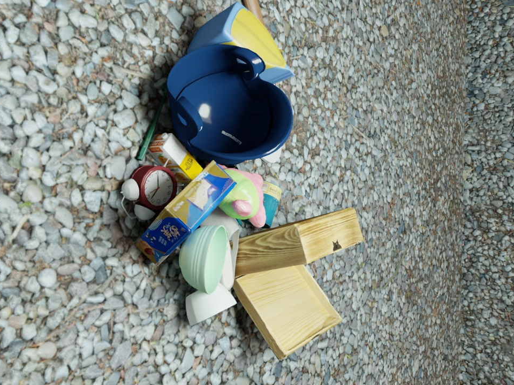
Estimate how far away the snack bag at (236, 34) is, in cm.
112.7
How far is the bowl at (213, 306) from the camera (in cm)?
111.2
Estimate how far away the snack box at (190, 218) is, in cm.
98.5
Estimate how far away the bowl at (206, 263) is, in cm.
105.3
